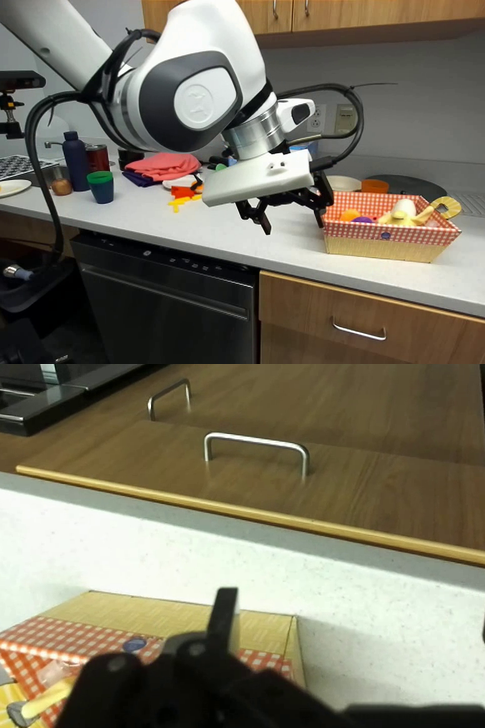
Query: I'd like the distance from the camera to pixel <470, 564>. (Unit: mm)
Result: Looks like 336 mm.
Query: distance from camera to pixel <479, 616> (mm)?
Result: It's 313 mm away.
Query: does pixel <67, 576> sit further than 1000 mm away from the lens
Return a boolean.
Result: False
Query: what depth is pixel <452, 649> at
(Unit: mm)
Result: Roughly 337 mm from the viewpoint.
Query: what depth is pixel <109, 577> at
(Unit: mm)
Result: Approximately 438 mm.
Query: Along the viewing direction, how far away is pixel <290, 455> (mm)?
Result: 473 mm.
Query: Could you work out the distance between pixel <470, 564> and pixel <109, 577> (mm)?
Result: About 314 mm.
